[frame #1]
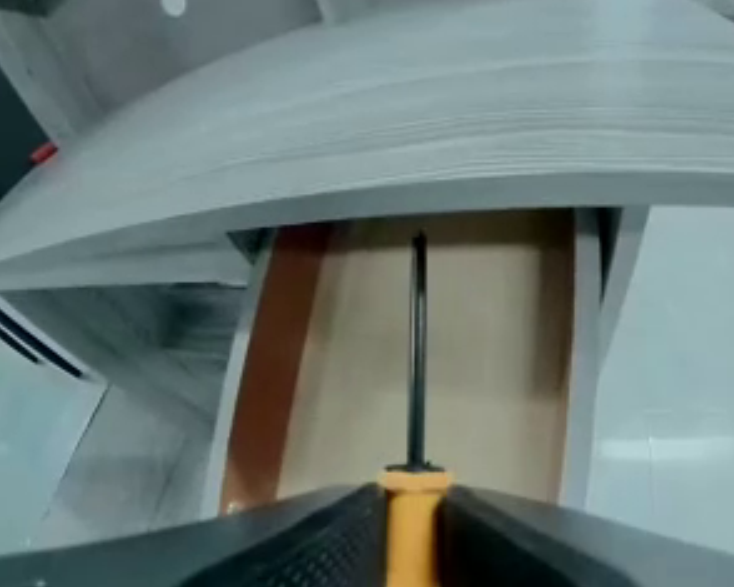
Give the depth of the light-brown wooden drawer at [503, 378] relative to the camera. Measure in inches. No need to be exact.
8in
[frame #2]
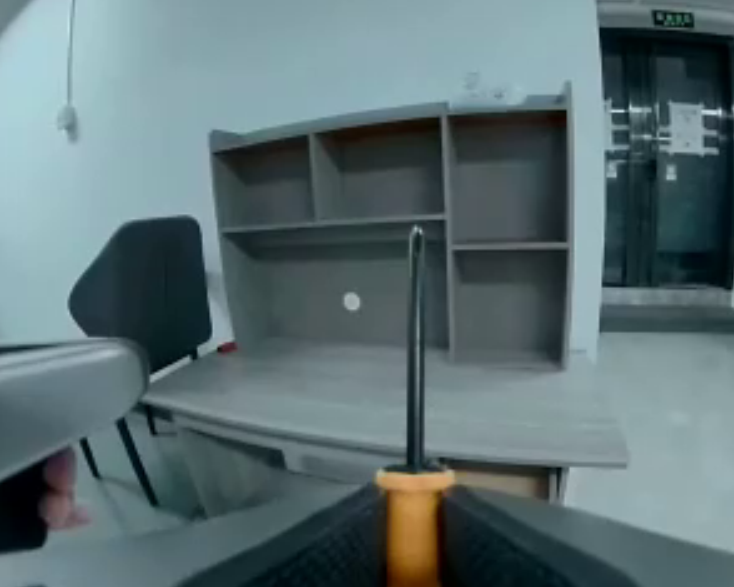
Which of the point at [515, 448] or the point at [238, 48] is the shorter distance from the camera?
The point at [515, 448]
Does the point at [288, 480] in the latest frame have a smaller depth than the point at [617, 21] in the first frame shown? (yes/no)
No
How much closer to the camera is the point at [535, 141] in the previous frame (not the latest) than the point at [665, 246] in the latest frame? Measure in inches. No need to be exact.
104in
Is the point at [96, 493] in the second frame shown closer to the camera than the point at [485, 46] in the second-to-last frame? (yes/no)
No
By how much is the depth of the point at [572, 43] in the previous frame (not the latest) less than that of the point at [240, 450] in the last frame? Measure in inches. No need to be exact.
35in
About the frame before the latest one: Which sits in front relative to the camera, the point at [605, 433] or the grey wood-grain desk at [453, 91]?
The grey wood-grain desk at [453, 91]
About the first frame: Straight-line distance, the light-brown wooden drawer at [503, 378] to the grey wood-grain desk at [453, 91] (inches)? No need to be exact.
6in
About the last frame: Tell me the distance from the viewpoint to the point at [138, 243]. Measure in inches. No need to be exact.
35in
